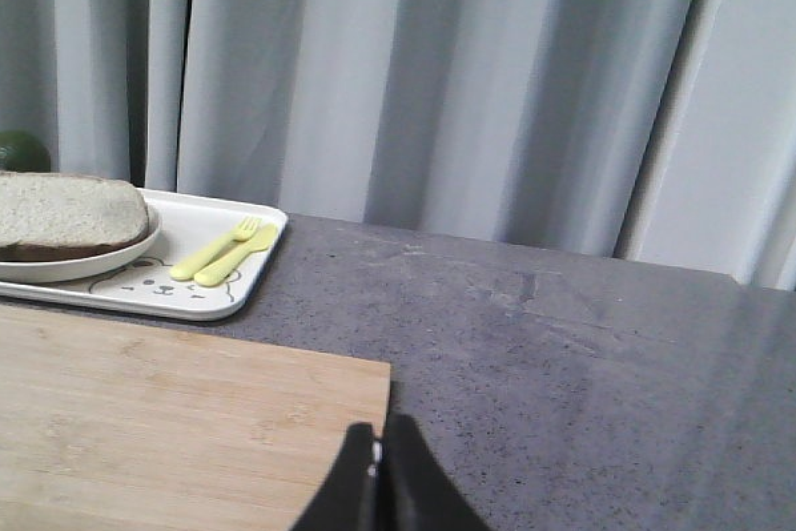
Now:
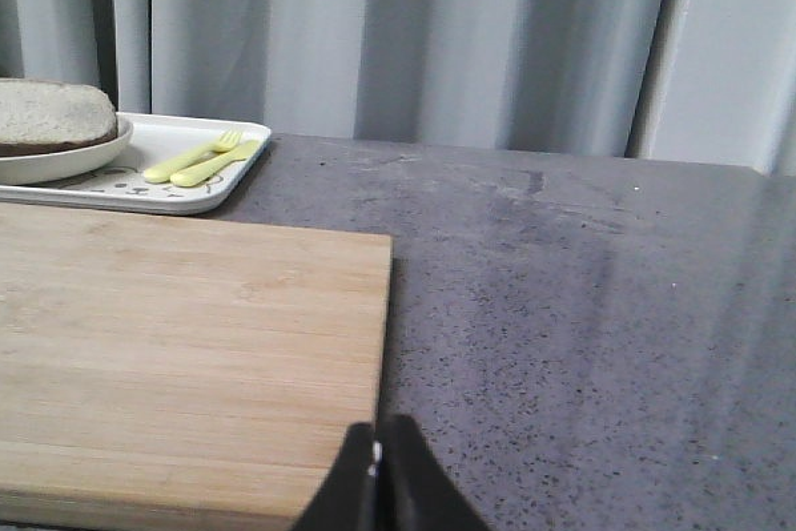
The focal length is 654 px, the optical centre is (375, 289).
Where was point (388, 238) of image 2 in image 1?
[387, 366]
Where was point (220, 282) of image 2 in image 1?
[238, 419]
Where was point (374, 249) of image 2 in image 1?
[375, 380]
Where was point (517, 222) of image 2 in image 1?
[506, 340]
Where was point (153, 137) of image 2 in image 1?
[178, 218]
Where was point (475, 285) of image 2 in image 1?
[462, 417]
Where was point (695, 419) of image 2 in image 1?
out of view
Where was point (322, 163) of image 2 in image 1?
[332, 255]
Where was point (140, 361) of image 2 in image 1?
[169, 513]
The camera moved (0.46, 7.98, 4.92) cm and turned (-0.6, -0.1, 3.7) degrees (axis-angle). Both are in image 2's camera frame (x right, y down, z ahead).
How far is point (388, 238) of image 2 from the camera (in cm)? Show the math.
Same point in image 1: (387, 366)
Lens distortion: small
Corrected for the turn = (387, 366) rotated by (0.6, 0.1, -3.7) degrees = (393, 358)
Shift in y = 358 - 238 = 120 px
Pixels from centre = 358 - 289 = 69 px
Depth = (focal length * move down - pixels from centre * move ahead) / shift = (654 * 7.98 - 69 * 4.92) / 120 = (5218.92 - 339.48) / 120 = 4879.44 / 120 = 40.7 cm
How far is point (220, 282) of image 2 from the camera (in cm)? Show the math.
Same point in image 1: (238, 419)
Lens distortion: small
Corrected for the turn = (238, 419) rotated by (0.6, 0.1, -3.7) degrees = (248, 420)
Shift in y = 420 - 282 = 138 px
Pixels from centre = 420 - 289 = 131 px
Depth = (focal length * move down - pixels from centre * move ahead) / shift = (654 * 7.98 - 131 * 4.92) / 138 = (5218.92 - 644.52) / 138 = 4574.4 / 138 = 33.1 cm
